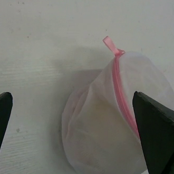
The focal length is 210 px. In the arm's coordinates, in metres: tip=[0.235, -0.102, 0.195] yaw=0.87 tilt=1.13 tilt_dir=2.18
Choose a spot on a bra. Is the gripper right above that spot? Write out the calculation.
Bra: at (98, 133)
Going straight down, the gripper lands at: (19, 98)
Error right in the image ≈ 0.086 m
Error up in the image ≈ -0.046 m
Image right, in the arm's axes = (cos(yaw), sin(yaw)) = (cos(0.87), sin(0.87)) = (0.645, 0.764)
Image up, in the arm's axes = (-sin(yaw), cos(yaw)) = (-0.764, 0.645)
Move = error right * image right + error up * image up = 0.086 * (0.645, 0.764) + (-0.046) * (-0.764, 0.645) = (0.091, 0.036) m
Target = tip + move = (0.235, -0.102) + (0.091, 0.036) = (0.326, -0.066) m
Distance to move = sqrt(0.091^2 + 0.036^2) = 0.098 m
Lined up (within 0.02 m)? 0.098 >= 0.02, so no
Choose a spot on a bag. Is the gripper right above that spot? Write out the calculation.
Bag: at (109, 120)
Going straight down, the gripper lands at: (19, 98)
Error right in the image ≈ 0.093 m
Error up in the image ≈ -0.028 m
Image right, in the arm's axes = (cos(yaw), sin(yaw)) = (cos(0.87), sin(0.87)) = (0.645, 0.764)
Image up, in the arm's axes = (-sin(yaw), cos(yaw)) = (-0.764, 0.645)
Move = error right * image right + error up * image up = 0.093 * (0.645, 0.764) + (-0.028) * (-0.764, 0.645) = (0.081, 0.053) m
Target = tip + move = (0.235, -0.102) + (0.081, 0.053) = (0.316, -0.049) m
Distance to move = sqrt(0.081^2 + 0.053^2) = 0.097 m
Lined up (within 0.02 m)? 0.097 >= 0.02, so no
